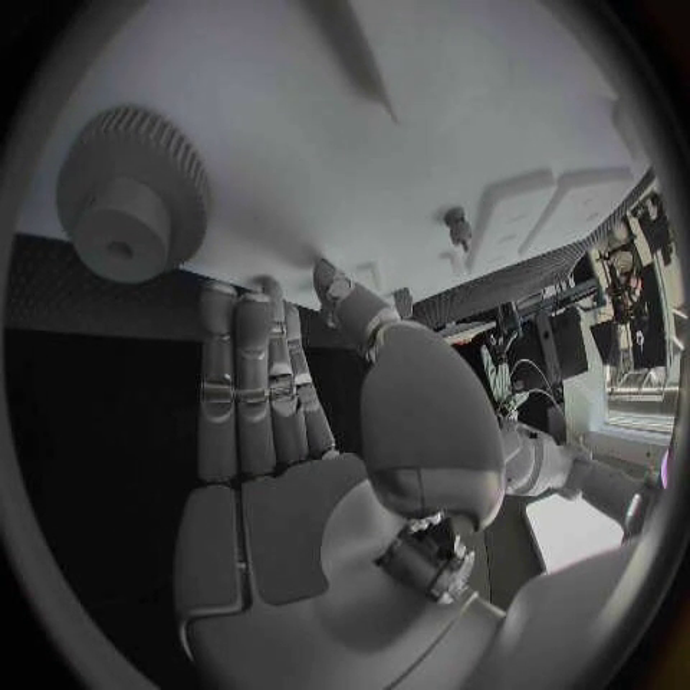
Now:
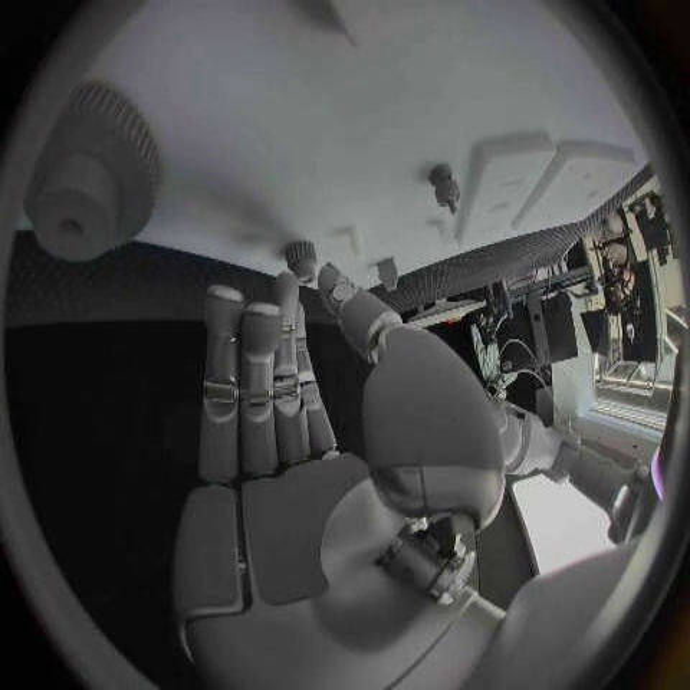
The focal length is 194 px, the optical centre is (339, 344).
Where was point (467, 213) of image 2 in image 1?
[478, 247]
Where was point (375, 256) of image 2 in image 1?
[392, 287]
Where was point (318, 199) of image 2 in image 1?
[347, 239]
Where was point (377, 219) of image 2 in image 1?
[396, 255]
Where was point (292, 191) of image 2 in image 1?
[325, 233]
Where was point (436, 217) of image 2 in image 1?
[448, 251]
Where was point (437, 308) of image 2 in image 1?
[448, 330]
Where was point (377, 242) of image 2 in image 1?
[395, 274]
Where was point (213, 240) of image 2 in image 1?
[248, 272]
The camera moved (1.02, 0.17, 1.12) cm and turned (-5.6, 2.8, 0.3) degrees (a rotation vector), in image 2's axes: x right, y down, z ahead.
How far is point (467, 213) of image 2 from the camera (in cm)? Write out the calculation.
Same point in image 1: (478, 247)
Lens distortion: too large to triangulate
Depth ≈ 11.2 cm
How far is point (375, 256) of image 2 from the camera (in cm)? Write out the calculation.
Same point in image 1: (392, 287)
Lens distortion: too large to triangulate
Depth ≈ 17.7 cm
